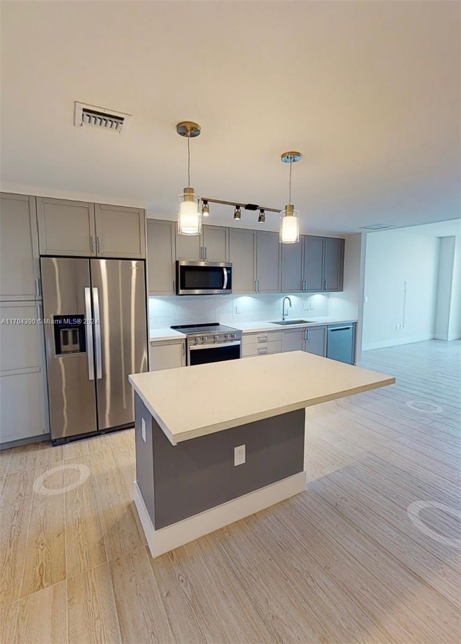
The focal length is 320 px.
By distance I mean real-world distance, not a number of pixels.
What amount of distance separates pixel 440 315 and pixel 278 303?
5.50 m

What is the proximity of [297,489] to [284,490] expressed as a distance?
0.42 ft

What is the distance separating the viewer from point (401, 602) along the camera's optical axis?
1544 mm

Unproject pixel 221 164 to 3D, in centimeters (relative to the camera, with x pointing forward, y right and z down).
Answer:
(233, -7, -116)

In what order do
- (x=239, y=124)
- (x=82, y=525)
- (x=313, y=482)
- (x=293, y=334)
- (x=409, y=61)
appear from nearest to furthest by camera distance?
(x=409, y=61) → (x=239, y=124) → (x=82, y=525) → (x=313, y=482) → (x=293, y=334)

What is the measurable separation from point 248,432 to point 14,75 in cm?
216

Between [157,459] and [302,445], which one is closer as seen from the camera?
[157,459]

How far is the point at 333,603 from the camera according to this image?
1541 millimetres

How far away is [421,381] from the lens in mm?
4953

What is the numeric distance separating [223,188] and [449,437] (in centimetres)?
332

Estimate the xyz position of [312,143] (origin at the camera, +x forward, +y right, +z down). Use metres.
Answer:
(1.98, 0.51, -1.12)

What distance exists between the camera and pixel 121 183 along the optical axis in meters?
2.73

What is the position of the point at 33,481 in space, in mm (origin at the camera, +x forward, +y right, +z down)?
(2520, -1578, 1276)

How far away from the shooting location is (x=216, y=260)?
14.1 ft

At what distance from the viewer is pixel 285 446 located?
7.27 ft

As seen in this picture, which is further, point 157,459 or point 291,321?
point 291,321

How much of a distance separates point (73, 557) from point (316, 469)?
1.84 metres

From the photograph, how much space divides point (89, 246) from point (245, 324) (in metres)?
2.48

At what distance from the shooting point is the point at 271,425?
6.97 feet

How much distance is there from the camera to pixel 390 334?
7.40m

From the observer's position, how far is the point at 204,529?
1.95m

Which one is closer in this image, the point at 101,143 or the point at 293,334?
the point at 101,143

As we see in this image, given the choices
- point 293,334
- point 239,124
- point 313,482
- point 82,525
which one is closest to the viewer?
point 239,124
